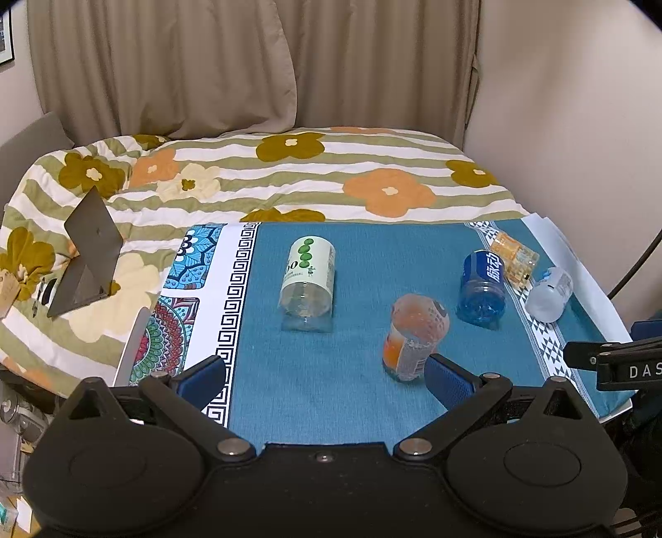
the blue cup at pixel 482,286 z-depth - 35.0 cm
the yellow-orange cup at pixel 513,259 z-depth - 40.2 cm
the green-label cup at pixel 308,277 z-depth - 34.8 cm
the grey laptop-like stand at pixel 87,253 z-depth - 56.4 cm
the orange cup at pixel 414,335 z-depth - 26.8 cm
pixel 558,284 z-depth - 34.9 cm
